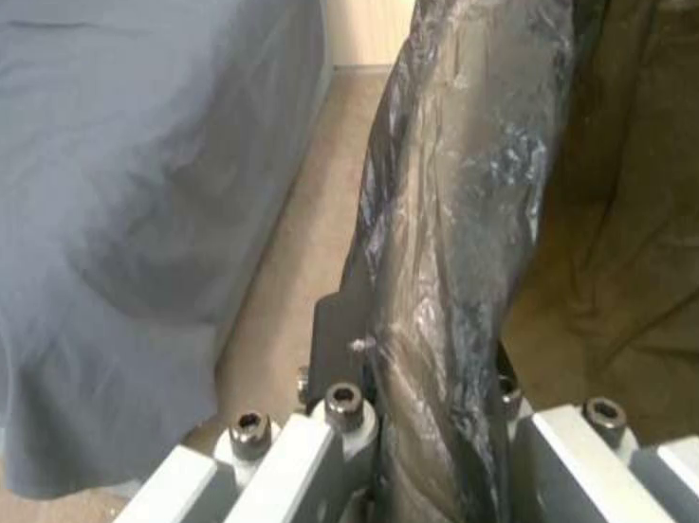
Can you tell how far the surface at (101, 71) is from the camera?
Depth: 52.5 cm.
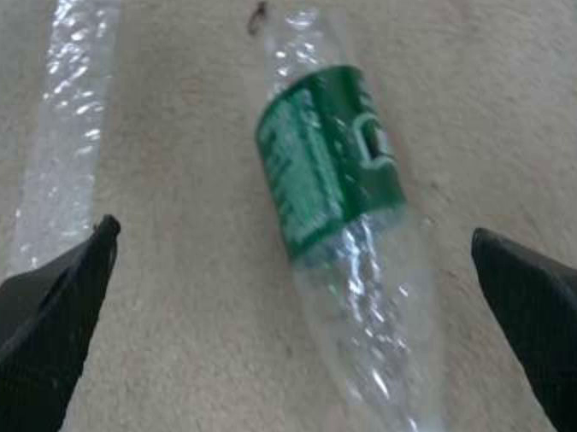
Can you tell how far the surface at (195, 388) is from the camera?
Depth: 19.5 cm.
